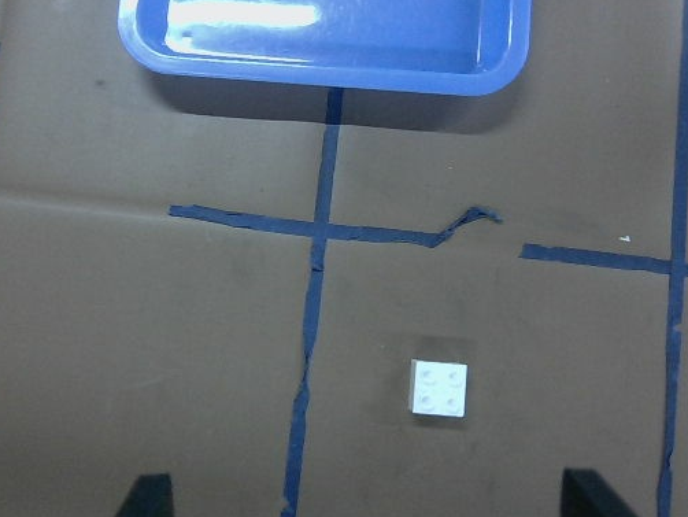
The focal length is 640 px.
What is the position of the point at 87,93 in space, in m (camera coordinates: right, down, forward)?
(-0.175, -0.112, 0.427)

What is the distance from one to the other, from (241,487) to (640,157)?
34.2cm

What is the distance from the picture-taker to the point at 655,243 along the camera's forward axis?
0.432 metres

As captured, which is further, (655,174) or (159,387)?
(655,174)

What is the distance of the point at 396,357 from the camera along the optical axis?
1.369 ft

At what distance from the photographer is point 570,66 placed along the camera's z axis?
0.442 m

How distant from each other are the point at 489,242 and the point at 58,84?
31.1 centimetres

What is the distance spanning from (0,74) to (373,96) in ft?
0.838

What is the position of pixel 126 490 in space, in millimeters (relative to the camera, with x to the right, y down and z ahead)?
(-138, 148, 401)

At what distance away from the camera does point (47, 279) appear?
0.413 m

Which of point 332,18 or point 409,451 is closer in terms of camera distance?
point 409,451

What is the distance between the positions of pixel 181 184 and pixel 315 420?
17.9 centimetres

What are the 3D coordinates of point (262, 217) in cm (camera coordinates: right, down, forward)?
(-5.4, -2.7, 42.3)

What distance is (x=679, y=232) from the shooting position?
433mm

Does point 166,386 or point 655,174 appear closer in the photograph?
point 166,386

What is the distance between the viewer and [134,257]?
41.7cm

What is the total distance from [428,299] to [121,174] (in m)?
0.221

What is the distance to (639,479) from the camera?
0.415 m

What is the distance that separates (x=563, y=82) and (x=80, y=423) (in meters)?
0.393

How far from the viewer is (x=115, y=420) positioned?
40.5cm

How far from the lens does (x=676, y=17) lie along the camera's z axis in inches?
17.67
